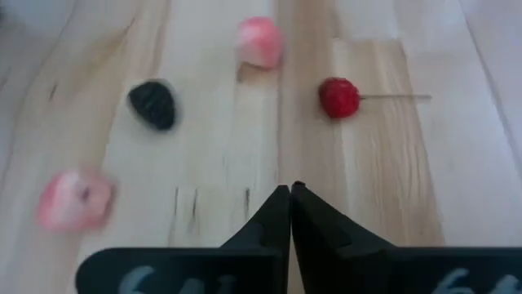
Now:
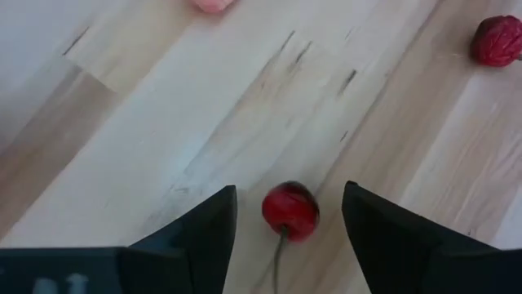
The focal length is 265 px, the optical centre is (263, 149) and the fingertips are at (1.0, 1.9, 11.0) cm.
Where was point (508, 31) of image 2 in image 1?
[338, 89]
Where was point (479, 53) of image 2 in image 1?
[333, 112]
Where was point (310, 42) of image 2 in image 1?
[196, 190]
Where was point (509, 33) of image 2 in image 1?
[339, 90]
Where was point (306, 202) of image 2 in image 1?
out of view
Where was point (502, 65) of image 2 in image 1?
[355, 111]
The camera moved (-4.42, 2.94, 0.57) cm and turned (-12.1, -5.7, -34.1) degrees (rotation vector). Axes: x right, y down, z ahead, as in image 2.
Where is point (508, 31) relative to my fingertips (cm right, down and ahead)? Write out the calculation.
Same point in image 1: (338, 89)
Lens distortion: small
Corrected for the turn = (338, 89) rotated by (12.1, 5.7, 34.1) degrees = (411, 94)
Parallax in x = 411 - 508 = -97 px
Pixels from centre = 411 - 263 = 148 px
Depth = (focal length * move right - pixels from centre * move ahead) / parallax = (265 * (-4.42) - 148 * 0.57) / (-97) = (-1171.3 - 84.36) / (-97) = -1255.66 / (-97) = 12.9 cm
Right of the camera: about 12.1 cm
Down from the camera: about -5.8 cm
Offset = (right, down, depth) - fingertips = (12.1, -5.8, 12.9) - (1.0, 1.9, 11.0) = (11.1, -7.7, 1.9) cm
Is that point where the fingertips would close? no
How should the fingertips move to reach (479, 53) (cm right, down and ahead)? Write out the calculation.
Same point in image 1: (333, 112)
Lens distortion: small
Corrected for the turn = (333, 112) rotated by (12.1, 5.7, 34.1) degrees = (390, 112)
Parallax in x = 390 - 479 = -89 px
Pixels from centre = 390 - 263 = 127 px
Depth = (focal length * move right - pixels from centre * move ahead) / parallax = (265 * (-4.42) - 127 * 0.57) / (-89) = (-1171.3 - 72.39) / (-89) = -1243.69 / (-89) = 14.0 cm
Right of the camera: about 11.6 cm
Down from the camera: about -5.1 cm
Offset = (right, down, depth) - fingertips = (11.6, -5.1, 14.0) - (1.0, 1.9, 11.0) = (10.6, -7.0, 3.0) cm
Is that point where the fingertips would close? no
